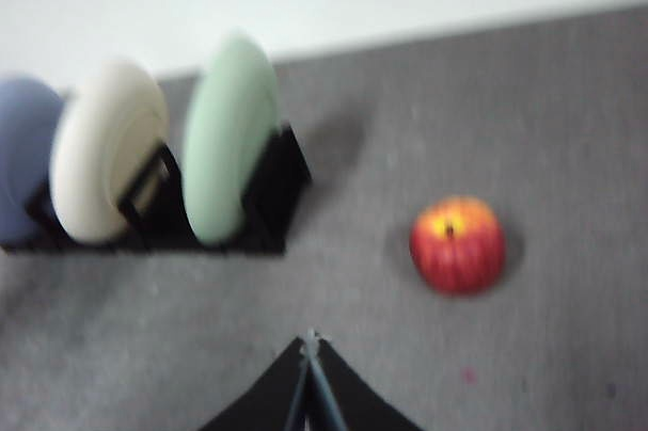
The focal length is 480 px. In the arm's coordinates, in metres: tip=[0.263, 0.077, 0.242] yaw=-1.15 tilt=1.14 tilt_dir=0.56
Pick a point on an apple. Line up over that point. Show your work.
Apple: pixel (457, 244)
Going straight down, the gripper lands: below the image
Error right in the image ≈ 0.063 m
Error up in the image ≈ 0.183 m
Image right, in the arm's axes = (cos(yaw), sin(yaw)) = (cos(-1.15), sin(-1.15)) = (0.408, -0.913)
Image up, in the arm's axes = (-sin(yaw), cos(yaw)) = (0.913, 0.408)
Move = error right · image right + error up · image up = 0.063 · (0.408, -0.913) + 0.183 · (0.913, 0.408) = (0.193, 0.017) m
New position = tip + move = (0.263, 0.077) + (0.193, 0.017) = (0.456, 0.094) m
Length of the move = √(0.193² + 0.017²) = 0.194 m
Lined up before the move (within 0.02 m)? 0.194 ≥ 0.02, so no
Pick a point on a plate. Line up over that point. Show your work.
Plate: pixel (115, 122)
Going straight down, the gripper lands: below the image
Error right in the image ≈ -0.220 m
Error up in the image ≈ 0.331 m
Image right, in the arm's axes = (cos(yaw), sin(yaw)) = (cos(-1.15), sin(-1.15)) = (0.408, -0.913)
Image up, in the arm's axes = (-sin(yaw), cos(yaw)) = (0.913, 0.408)
Move = error right · image right + error up · image up = -0.220 · (0.408, -0.913) + 0.331 · (0.913, 0.408) = (0.212, 0.336) m
New position = tip + move = (0.263, 0.077) + (0.212, 0.336) = (0.475, 0.413) m
Length of the move = √(0.212² + 0.336²) = 0.397 m
Lined up before the move (within 0.02 m)? 0.397 ≥ 0.02, so no
